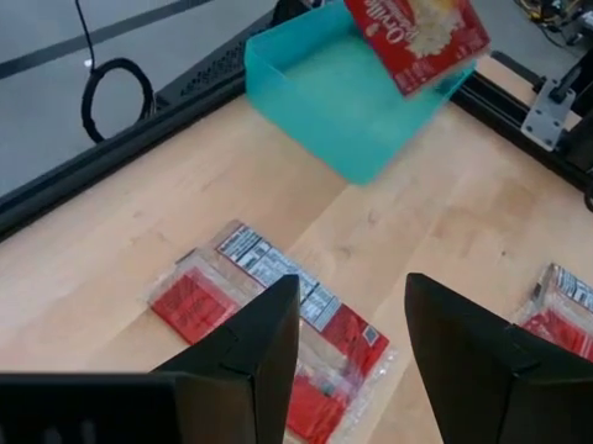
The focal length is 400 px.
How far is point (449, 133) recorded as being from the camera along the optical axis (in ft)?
1.663

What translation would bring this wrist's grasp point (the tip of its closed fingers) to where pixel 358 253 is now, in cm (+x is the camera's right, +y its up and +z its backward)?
(4.3, -0.9, -26.5)

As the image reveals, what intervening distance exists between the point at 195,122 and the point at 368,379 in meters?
0.293

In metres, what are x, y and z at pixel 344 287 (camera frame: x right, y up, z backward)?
(0.042, -0.058, -0.350)

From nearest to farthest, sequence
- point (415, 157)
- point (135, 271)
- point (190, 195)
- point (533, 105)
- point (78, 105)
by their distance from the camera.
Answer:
1. point (135, 271)
2. point (190, 195)
3. point (415, 157)
4. point (533, 105)
5. point (78, 105)

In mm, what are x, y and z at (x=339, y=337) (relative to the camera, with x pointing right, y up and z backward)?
(34, -91, -312)

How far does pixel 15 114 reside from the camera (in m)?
1.380

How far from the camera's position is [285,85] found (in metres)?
0.389

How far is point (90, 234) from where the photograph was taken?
0.321m

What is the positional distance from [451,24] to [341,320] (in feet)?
1.004

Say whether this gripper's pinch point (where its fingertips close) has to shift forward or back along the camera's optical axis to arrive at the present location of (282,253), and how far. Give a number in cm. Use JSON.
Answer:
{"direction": "forward", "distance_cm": 23.6}

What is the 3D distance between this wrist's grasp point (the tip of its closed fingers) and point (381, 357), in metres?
0.239

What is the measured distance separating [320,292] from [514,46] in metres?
2.954

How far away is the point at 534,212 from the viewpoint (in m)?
0.466

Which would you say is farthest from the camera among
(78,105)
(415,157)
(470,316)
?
(78,105)

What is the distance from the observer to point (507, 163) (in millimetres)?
504

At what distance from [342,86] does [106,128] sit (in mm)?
1111

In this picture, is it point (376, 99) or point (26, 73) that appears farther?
point (26, 73)

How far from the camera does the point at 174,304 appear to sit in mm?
303

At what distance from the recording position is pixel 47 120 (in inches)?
55.09

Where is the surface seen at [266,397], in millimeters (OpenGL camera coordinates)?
(-5, -30, -68)

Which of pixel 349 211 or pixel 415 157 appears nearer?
pixel 349 211

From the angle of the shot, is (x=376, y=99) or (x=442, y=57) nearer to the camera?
(x=442, y=57)

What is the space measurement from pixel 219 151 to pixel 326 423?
263mm

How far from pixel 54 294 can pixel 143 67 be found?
5.214ft

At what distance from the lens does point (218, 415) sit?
0.046 meters

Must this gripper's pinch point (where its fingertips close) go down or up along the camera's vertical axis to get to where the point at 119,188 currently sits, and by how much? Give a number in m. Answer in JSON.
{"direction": "up", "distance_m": 0.049}
